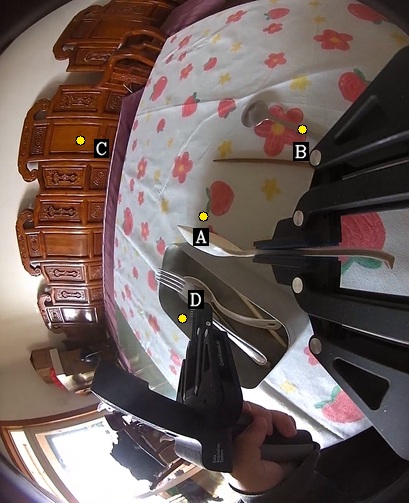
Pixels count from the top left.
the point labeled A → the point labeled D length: 16.3 cm
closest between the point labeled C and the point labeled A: the point labeled A
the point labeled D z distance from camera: 29.4 cm
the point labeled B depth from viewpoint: 16.3 cm
